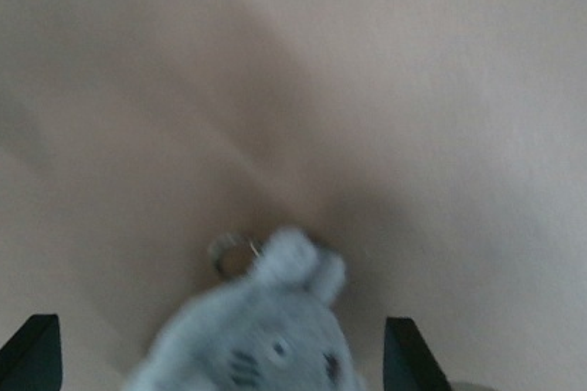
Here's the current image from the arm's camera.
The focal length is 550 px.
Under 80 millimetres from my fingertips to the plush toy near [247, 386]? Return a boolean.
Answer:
True
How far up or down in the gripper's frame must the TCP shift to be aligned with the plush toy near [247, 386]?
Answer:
23 millimetres down
